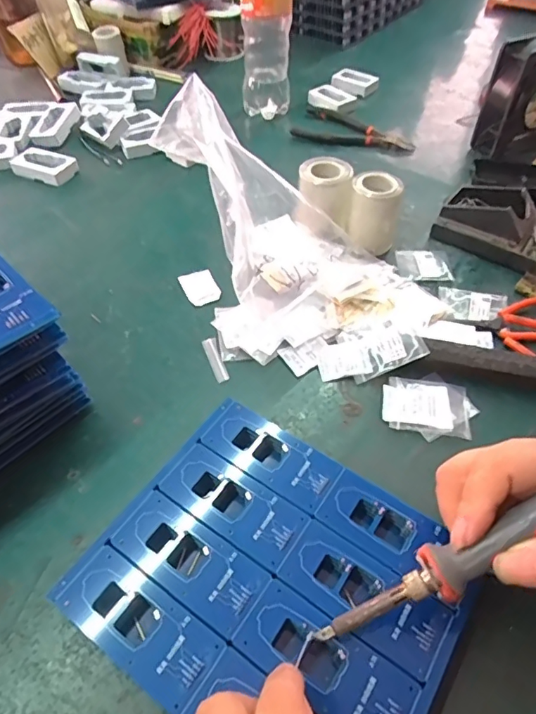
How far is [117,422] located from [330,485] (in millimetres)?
161

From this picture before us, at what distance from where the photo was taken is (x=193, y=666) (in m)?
0.253

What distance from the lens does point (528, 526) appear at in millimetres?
234

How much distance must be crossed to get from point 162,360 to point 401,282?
228 millimetres

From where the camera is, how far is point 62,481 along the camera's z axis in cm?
33.7

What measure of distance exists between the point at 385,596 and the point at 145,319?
29.0cm

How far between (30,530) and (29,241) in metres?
0.301

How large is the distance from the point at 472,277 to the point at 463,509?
11.51 inches

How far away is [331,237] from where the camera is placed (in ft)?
1.600

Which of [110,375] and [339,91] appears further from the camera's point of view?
[339,91]

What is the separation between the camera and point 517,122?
1.926 feet

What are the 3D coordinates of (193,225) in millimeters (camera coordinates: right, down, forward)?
(-78, -137, 518)

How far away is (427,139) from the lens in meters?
0.638

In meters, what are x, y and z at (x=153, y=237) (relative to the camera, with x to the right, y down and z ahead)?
(-0.115, -0.120, 0.500)

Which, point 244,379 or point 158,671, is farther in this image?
point 244,379

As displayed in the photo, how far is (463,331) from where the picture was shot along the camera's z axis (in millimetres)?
420

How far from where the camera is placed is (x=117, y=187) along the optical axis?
0.558 meters

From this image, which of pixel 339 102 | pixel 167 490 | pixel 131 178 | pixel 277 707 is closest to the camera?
pixel 277 707

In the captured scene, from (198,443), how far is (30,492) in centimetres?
11.6

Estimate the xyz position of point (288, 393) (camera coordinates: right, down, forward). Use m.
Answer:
(0.016, 0.029, 0.384)

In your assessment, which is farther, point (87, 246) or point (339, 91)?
point (339, 91)

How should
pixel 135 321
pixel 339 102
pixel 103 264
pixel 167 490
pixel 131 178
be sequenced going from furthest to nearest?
pixel 339 102 > pixel 131 178 > pixel 103 264 > pixel 135 321 > pixel 167 490

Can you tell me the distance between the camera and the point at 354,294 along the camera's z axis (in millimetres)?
444
